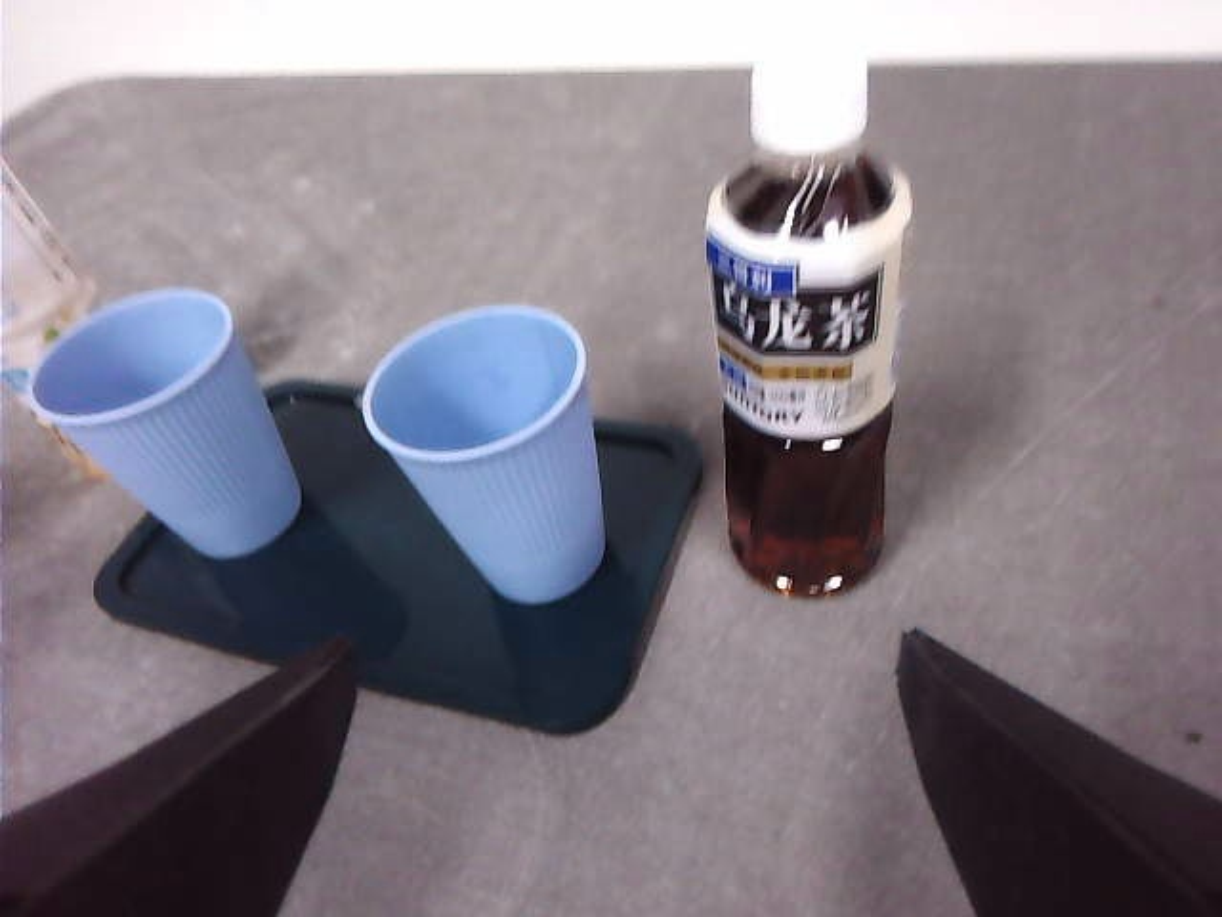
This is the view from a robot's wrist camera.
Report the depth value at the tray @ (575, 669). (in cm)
about 34.6cm
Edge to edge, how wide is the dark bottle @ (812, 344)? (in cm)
about 5.7cm
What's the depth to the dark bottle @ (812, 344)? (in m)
about 0.256m
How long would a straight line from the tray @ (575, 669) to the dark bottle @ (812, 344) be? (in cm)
about 16.7cm
